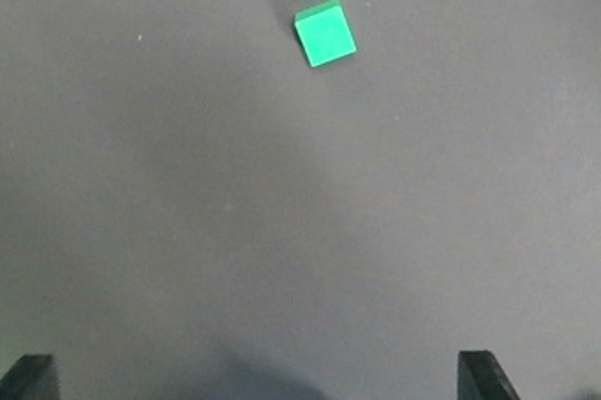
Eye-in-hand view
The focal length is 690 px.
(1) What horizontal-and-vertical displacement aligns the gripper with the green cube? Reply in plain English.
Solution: Translate 25 mm right and 117 mm up.
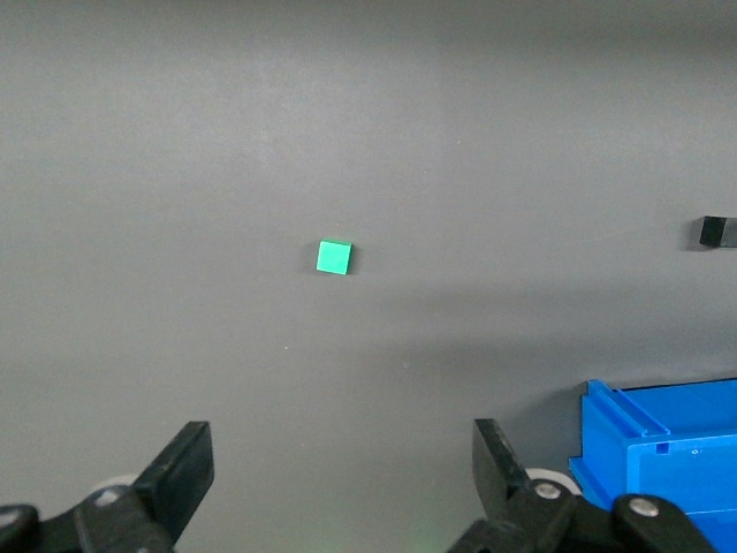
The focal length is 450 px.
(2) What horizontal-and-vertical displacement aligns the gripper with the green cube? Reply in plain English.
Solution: Translate 37 mm left and 59 mm up.
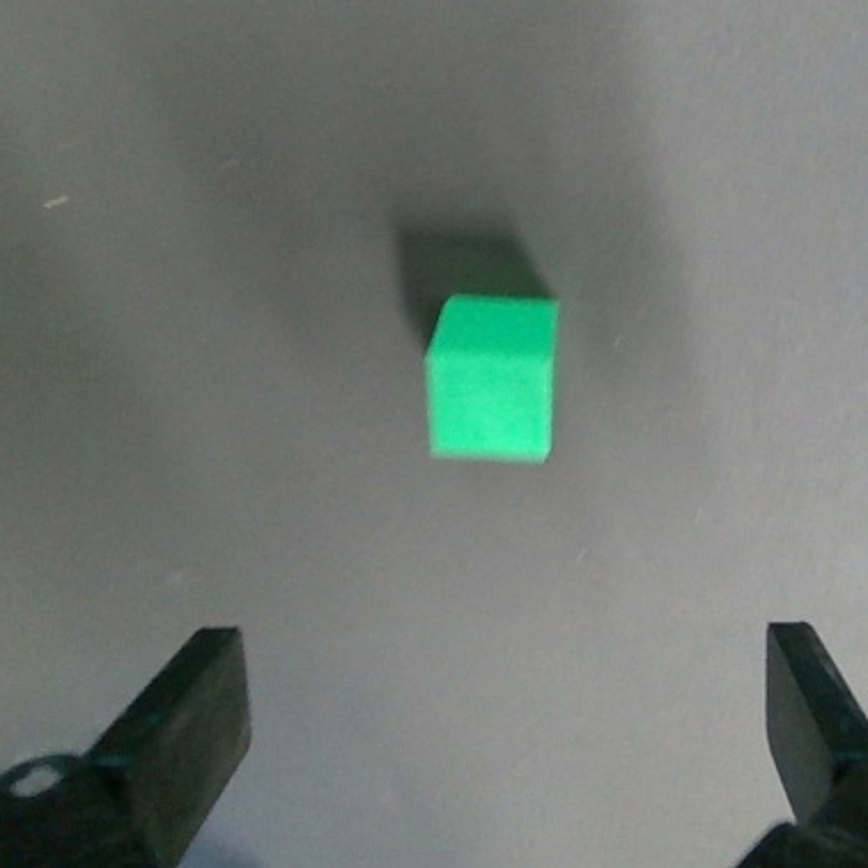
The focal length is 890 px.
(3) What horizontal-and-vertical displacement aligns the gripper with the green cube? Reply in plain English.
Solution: Translate 10 mm left and 54 mm up.
